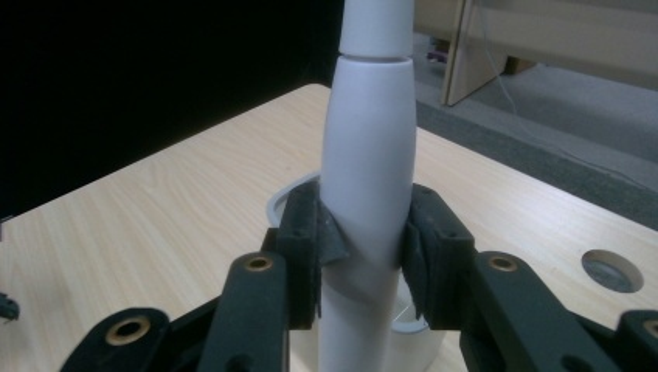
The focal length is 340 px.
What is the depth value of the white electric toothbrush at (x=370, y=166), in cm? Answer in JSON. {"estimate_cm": 8.2}
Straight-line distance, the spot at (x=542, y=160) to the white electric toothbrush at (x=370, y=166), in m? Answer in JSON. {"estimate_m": 1.522}
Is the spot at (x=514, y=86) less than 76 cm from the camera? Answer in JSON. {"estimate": false}
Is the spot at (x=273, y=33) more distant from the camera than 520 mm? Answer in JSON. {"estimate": true}
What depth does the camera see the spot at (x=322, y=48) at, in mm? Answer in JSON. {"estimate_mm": 1348}
